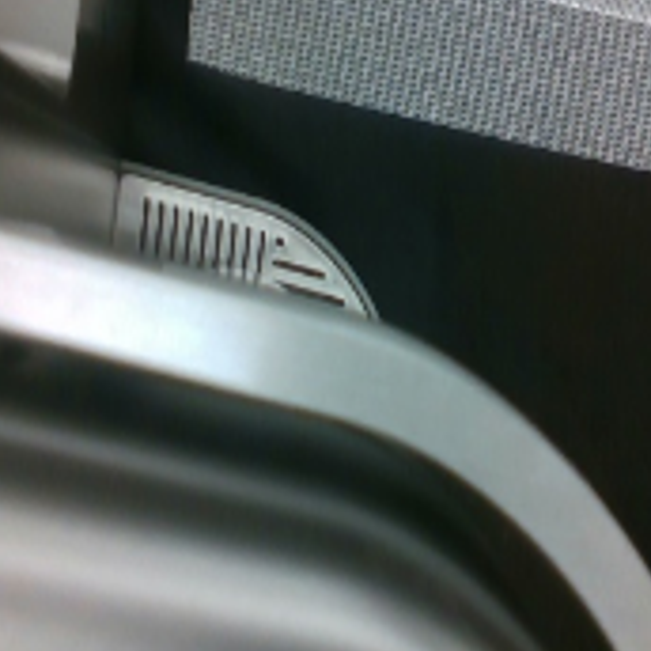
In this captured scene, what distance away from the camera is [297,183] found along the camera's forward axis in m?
0.391

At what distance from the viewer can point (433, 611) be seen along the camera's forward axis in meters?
0.091

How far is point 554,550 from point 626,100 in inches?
13.03

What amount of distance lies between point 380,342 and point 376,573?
1.8 centimetres

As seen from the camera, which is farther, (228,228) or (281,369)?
(228,228)

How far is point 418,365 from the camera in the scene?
10.1 centimetres

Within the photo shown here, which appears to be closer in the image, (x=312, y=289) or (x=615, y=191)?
(x=312, y=289)

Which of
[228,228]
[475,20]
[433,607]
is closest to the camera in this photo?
[433,607]

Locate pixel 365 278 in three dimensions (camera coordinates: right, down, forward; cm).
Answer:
(1.7, -1.4, 39.6)

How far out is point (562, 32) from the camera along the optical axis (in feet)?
1.315

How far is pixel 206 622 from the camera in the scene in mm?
88

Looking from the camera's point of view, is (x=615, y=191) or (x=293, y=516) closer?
(x=293, y=516)

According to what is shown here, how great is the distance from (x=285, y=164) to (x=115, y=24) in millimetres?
91

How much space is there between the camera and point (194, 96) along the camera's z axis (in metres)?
0.384

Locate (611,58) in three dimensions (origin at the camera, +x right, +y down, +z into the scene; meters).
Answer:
(0.125, -0.078, 0.403)

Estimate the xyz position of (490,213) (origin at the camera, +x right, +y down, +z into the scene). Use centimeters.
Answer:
(7.1, -3.2, 40.0)

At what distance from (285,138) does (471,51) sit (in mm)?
84

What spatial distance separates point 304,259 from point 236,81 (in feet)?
0.197

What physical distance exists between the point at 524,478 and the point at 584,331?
319mm

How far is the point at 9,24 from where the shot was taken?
0.814 ft

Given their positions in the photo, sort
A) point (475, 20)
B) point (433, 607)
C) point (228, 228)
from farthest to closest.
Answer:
point (475, 20)
point (228, 228)
point (433, 607)

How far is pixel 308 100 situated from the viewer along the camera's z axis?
0.391 m

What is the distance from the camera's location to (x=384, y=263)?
1.301 feet
